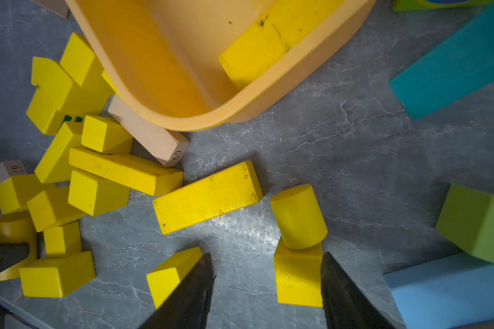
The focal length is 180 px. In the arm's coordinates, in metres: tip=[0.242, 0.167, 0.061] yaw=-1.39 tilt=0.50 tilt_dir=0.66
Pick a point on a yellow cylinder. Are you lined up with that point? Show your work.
Yellow cylinder: pixel (302, 226)
Where the gripper would land: (278, 235)
Gap right in the picture: about 0.018 m
Gap up in the picture: about 0.013 m
Picture right, in the arm's axes = (cos(yaw), sin(yaw)) = (cos(-1.39), sin(-1.39)) = (0.180, -0.984)
Picture up, in the arm's axes = (-sin(yaw), cos(yaw)) = (0.984, 0.180)
Move = gap right * picture right + gap up * picture up = 0.018 * (0.180, -0.984) + 0.013 * (0.984, 0.180) = (0.016, -0.015) m
Goal = tip + move = (0.242, 0.167) + (0.016, -0.015) = (0.258, 0.152) m
Length of the move = sqrt(0.016^2 + (-0.015)^2) = 0.022 m
Lined up (within 0.02 m)? 0.022 >= 0.02, so no
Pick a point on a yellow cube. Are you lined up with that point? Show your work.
Yellow cube: pixel (52, 277)
Where the gripper would land: (278, 235)
Gap right in the picture: about -0.209 m
Gap up in the picture: about -0.053 m
Picture right, in the arm's axes = (cos(yaw), sin(yaw)) = (cos(-1.39), sin(-1.39)) = (0.180, -0.984)
Picture up, in the arm's axes = (-sin(yaw), cos(yaw)) = (0.984, 0.180)
Move = gap right * picture right + gap up * picture up = -0.209 * (0.180, -0.984) + (-0.053) * (0.984, 0.180) = (-0.090, 0.196) m
Goal = tip + move = (0.242, 0.167) + (-0.090, 0.196) = (0.152, 0.363) m
Length of the move = sqrt((-0.090)^2 + 0.196^2) = 0.216 m
Lined up (within 0.02 m)? 0.216 >= 0.02, so no
